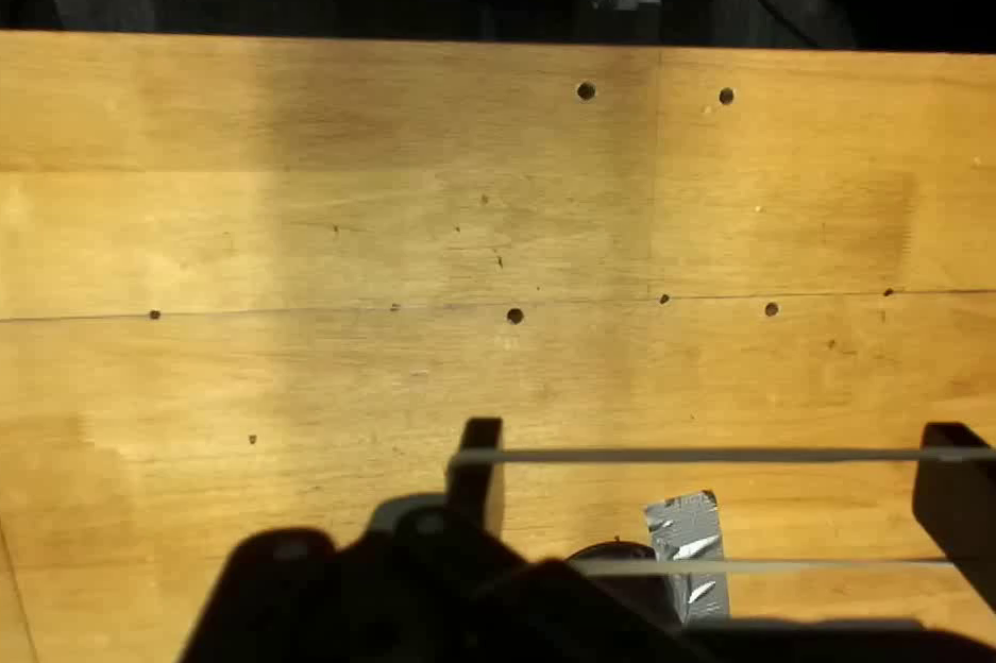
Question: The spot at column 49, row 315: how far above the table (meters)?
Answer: Approximately 0.00 metres.

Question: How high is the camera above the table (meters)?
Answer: Approximately 0.44 metres.

